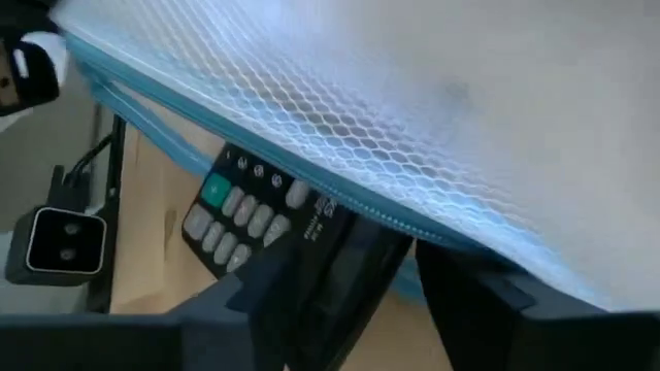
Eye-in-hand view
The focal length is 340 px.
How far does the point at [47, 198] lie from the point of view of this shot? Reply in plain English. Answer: Looks like 237 mm.
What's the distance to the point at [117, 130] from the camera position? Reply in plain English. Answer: Its depth is about 305 mm.
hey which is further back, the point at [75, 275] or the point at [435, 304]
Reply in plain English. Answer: That's the point at [75, 275].
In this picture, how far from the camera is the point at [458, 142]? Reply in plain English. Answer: I'd estimate 131 mm.
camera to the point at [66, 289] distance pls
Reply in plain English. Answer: Somewhere near 259 mm.
